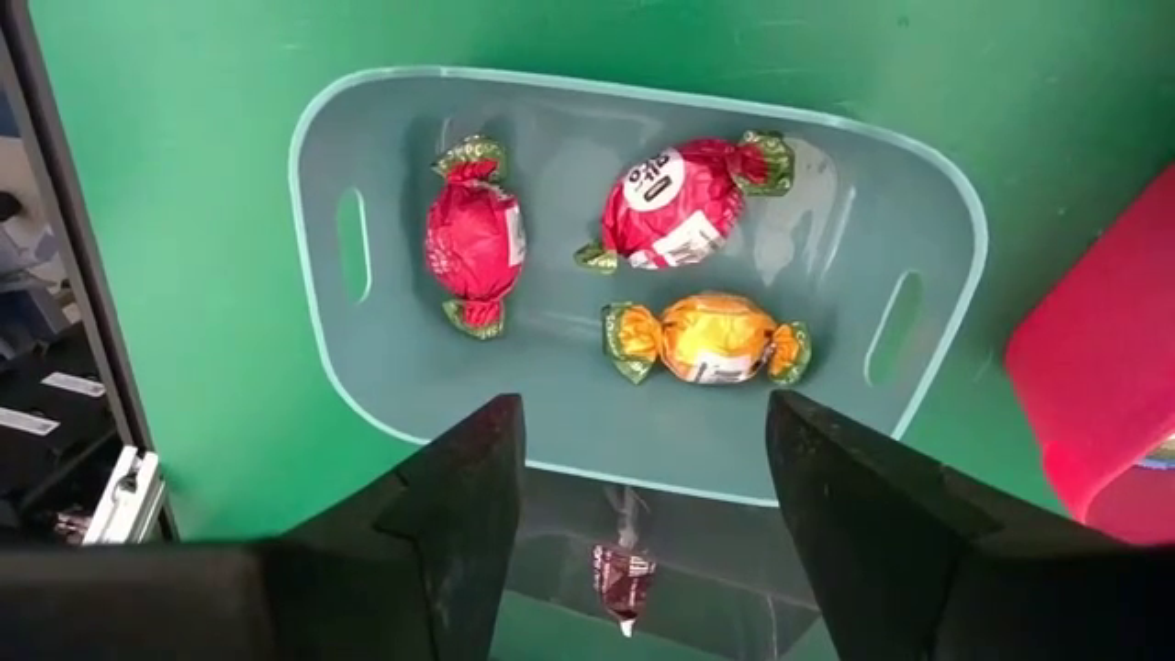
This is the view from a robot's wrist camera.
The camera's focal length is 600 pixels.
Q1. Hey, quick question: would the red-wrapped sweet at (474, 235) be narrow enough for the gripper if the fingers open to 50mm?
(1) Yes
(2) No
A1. 1

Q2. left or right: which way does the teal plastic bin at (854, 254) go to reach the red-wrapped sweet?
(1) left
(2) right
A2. 1

